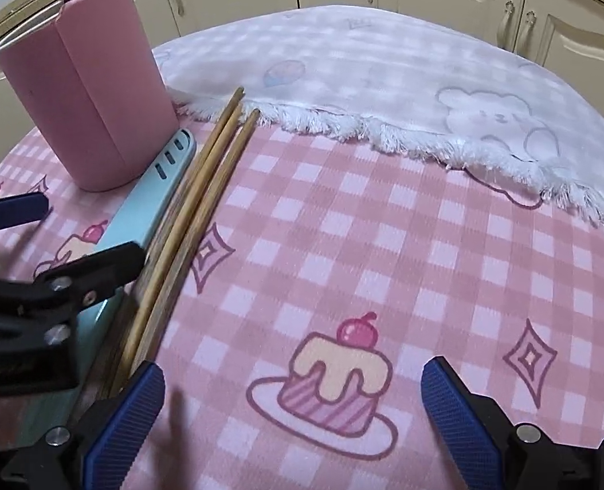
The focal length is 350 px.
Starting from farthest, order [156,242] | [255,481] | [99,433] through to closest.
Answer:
[156,242] > [255,481] > [99,433]

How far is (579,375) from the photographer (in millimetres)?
104

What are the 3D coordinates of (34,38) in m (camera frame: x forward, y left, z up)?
(0.099, 0.114, 0.092)

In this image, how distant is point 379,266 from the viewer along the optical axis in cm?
14.2

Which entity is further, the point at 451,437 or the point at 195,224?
the point at 195,224

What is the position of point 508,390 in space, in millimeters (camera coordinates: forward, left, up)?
(107, -77, -52)

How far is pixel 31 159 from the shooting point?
0.224 meters

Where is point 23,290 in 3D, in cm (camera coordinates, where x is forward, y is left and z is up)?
(8.8, 9.0, -1.3)

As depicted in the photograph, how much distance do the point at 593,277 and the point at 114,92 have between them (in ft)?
0.823

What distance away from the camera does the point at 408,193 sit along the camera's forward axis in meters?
0.161

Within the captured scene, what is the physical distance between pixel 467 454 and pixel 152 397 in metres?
0.092

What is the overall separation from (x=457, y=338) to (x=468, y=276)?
0.028 metres

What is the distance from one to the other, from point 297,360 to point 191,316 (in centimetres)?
4.7

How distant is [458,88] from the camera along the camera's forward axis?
20.3cm

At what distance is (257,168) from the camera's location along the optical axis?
17.9cm

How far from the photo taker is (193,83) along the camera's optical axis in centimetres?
23.6

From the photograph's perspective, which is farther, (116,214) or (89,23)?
(116,214)

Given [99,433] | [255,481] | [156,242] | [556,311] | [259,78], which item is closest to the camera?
[99,433]

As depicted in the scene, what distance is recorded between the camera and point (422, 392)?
0.357 ft

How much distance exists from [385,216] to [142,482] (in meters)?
0.150

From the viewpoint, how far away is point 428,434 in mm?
103

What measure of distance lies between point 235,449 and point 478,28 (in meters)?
0.790

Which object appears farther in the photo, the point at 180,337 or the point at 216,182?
the point at 216,182
